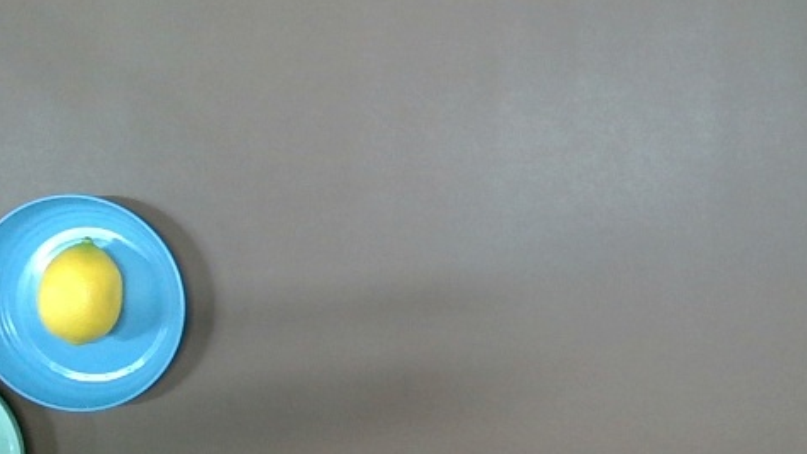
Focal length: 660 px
the lemon at pixel (79, 293) span across ... 7.7 cm.
the lemon at pixel (79, 293) to the blue plate at pixel (146, 335) dist ... 7.5 cm.
the lemon at pixel (79, 293) depth ... 55.0 cm.
